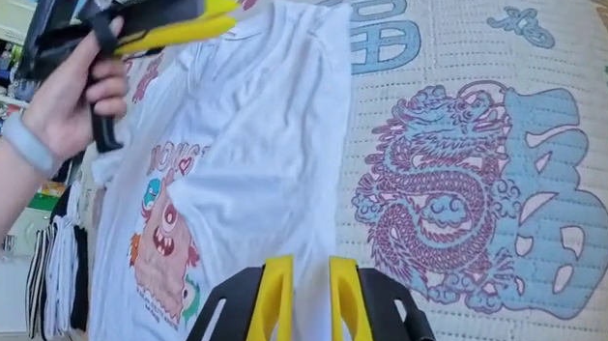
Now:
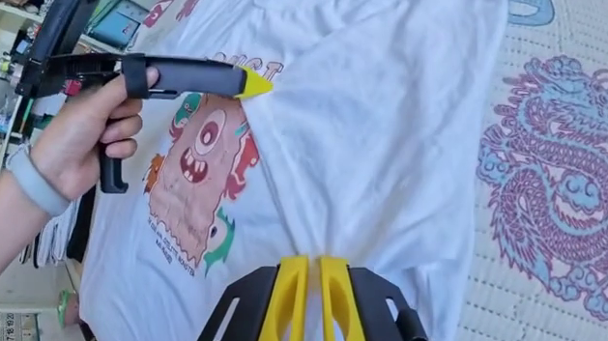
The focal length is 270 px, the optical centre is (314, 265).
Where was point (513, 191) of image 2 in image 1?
[385, 225]
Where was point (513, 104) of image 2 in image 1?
[381, 151]
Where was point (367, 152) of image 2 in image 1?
[277, 217]
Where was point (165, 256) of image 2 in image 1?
[154, 317]
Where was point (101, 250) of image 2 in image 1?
[101, 318]
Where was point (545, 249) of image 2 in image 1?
[418, 266]
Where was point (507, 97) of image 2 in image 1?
[376, 145]
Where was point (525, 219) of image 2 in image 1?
[397, 246]
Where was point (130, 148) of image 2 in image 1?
moved
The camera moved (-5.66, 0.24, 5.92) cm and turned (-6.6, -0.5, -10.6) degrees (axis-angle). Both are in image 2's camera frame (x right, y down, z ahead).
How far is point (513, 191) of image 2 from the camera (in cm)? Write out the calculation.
Match in image 1: (385, 225)
Lens distortion: too large to triangulate
Depth ≈ 13.0 cm
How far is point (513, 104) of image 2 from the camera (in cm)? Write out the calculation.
Match in image 1: (381, 151)
Lens distortion: too large to triangulate
Depth ≈ 12.8 cm
